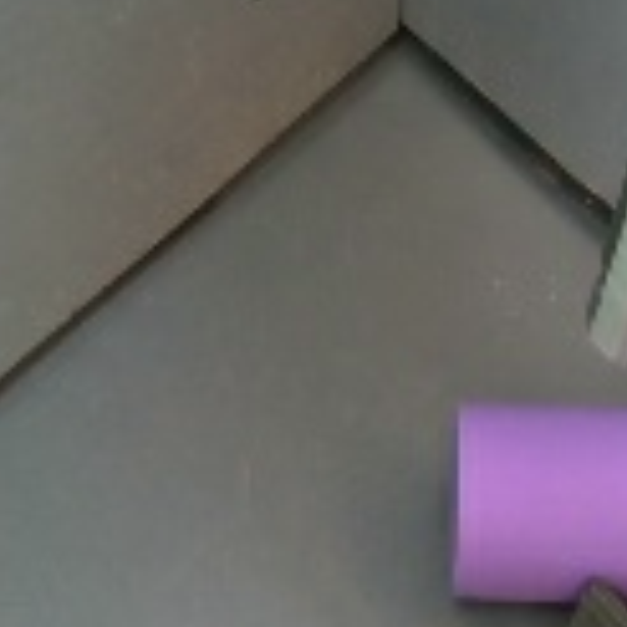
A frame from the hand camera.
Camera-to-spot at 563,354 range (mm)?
322
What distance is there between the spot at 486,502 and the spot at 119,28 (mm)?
211
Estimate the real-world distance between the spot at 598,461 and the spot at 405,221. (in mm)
137
